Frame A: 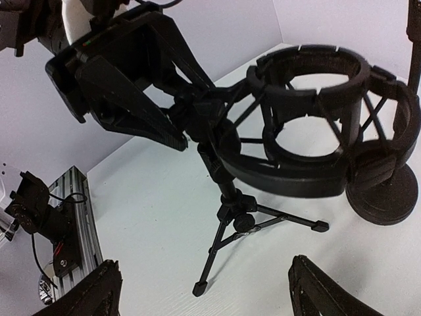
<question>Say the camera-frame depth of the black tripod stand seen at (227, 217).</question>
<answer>225 millimetres</answer>
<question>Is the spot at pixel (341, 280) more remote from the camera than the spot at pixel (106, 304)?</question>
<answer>Yes</answer>
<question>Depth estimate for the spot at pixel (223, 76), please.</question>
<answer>609 millimetres</answer>
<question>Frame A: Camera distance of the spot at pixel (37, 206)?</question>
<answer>308 millimetres</answer>
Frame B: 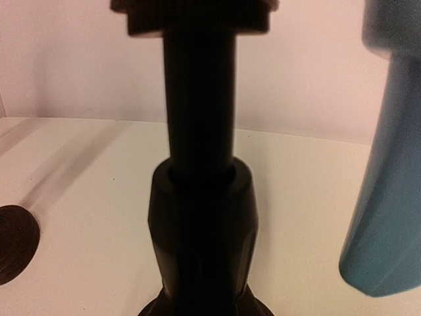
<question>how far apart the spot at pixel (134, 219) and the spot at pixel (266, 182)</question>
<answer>169 millimetres</answer>
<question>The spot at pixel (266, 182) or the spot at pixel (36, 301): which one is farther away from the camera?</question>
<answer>The spot at pixel (266, 182)</answer>
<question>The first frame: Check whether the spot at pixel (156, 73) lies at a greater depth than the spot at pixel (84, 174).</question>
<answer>No</answer>
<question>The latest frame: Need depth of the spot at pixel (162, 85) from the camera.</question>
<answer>429 millimetres</answer>
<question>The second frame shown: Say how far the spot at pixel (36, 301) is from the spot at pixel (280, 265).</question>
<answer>222 millimetres</answer>
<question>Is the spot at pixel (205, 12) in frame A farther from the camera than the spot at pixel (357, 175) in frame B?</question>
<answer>Yes</answer>
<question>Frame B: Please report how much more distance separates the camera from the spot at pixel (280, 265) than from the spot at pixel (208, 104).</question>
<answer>144 millimetres</answer>
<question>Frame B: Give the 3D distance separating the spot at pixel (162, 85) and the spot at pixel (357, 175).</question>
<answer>388 millimetres</answer>
